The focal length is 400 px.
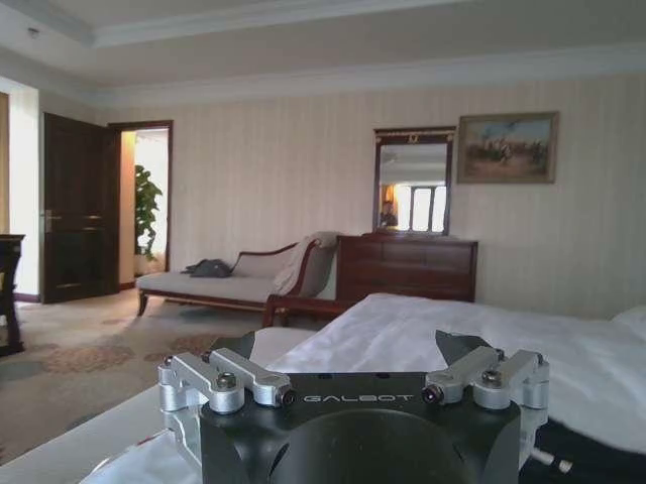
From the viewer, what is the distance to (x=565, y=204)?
324.3 centimetres

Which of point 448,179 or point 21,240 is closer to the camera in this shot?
point 21,240

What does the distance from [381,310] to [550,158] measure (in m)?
2.570

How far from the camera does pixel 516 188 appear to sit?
10.995 feet

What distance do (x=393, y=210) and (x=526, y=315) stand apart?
219.1 centimetres

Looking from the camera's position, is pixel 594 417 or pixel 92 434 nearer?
pixel 594 417

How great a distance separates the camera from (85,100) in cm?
437.4

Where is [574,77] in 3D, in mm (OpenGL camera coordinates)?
(2018, 1361, -3194)

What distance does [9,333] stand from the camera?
2560mm

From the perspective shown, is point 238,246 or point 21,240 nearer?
point 21,240

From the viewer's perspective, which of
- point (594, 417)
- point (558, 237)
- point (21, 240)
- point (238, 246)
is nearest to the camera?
point (594, 417)

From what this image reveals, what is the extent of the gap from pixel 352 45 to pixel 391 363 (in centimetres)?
300.4

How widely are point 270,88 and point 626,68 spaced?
9.962 feet

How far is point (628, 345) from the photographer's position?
1.130 meters

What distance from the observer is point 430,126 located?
139.49 inches

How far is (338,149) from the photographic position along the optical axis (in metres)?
3.800

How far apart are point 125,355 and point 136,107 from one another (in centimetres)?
302.3

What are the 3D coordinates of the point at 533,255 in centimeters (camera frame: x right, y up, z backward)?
(174.9, -8.5, -332.5)

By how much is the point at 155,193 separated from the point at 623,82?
15.440ft

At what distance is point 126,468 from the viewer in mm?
488

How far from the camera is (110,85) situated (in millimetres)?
4367

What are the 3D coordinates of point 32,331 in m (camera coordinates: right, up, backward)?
(-2.263, -0.667, -3.057)

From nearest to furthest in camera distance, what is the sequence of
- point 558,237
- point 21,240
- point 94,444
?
point 94,444
point 21,240
point 558,237
